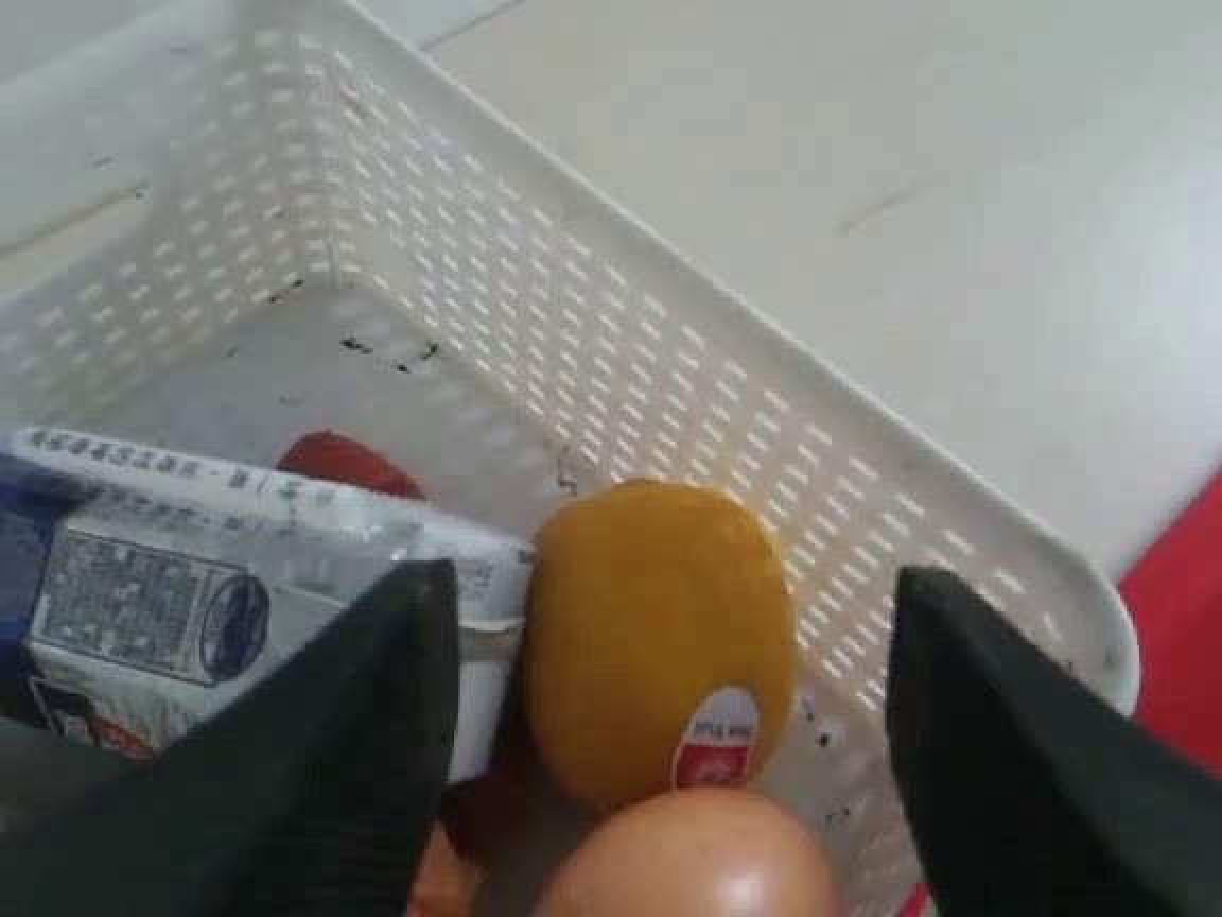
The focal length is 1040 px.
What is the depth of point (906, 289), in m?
0.309
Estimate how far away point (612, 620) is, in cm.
18.9
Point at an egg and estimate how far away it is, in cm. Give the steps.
Location: (690, 852)
Endpoints: (575, 852), (824, 852)
Size in pixels = 824 - 575 = 249 px
Actual size ~ 4.1 cm
Depth = focal length * actual size / size in pixels = 1040 * 4.1 / 249 = 17.1 cm
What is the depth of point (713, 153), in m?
0.331
